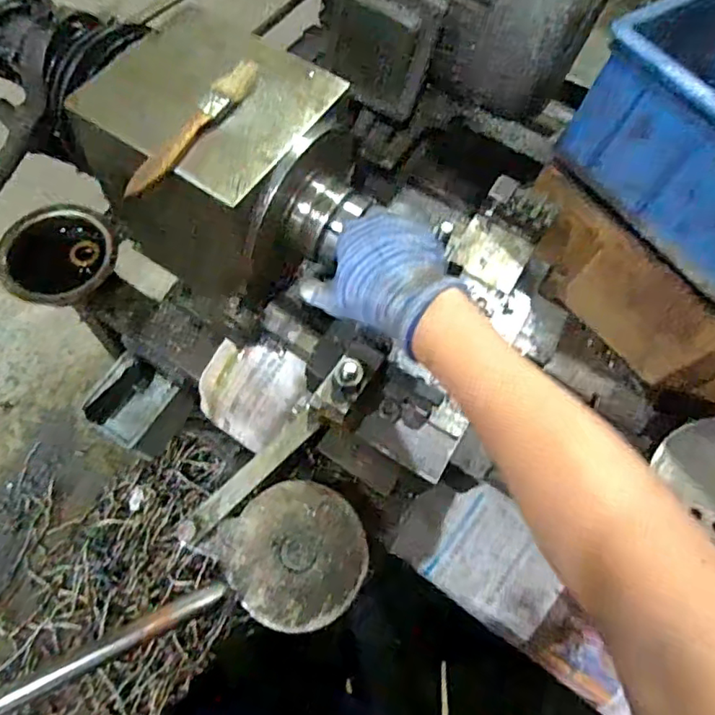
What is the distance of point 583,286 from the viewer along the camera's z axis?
67.6 cm

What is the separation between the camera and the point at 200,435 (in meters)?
1.269

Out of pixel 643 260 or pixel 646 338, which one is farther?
pixel 646 338

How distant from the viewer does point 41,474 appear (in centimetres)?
124.3

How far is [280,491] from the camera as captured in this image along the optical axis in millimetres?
435

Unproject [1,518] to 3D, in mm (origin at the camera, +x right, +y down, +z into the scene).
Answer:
(-771, 342, 1197)

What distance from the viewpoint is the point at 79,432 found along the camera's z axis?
1.278 meters

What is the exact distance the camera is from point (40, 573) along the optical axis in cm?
118.6

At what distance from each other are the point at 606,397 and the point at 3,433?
1318mm

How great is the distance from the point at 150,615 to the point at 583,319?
100.1cm

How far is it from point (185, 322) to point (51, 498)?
0.824m

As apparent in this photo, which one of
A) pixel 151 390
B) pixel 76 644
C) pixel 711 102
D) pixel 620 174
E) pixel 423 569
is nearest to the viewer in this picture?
pixel 711 102

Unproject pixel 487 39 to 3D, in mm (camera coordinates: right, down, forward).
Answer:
(139, -344, 576)

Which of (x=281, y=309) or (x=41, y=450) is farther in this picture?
(x=41, y=450)

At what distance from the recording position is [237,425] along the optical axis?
642mm

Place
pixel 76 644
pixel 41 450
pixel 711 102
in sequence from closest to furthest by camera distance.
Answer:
pixel 711 102
pixel 76 644
pixel 41 450

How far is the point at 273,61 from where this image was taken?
16.74 inches

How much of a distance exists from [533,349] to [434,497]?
19.5 cm

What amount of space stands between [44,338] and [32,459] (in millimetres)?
321

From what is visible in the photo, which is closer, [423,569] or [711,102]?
[711,102]

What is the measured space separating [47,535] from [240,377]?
0.870m

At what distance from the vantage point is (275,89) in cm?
41.7

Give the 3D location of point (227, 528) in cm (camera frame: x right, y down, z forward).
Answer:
(-9.8, 12.4, 42.3)
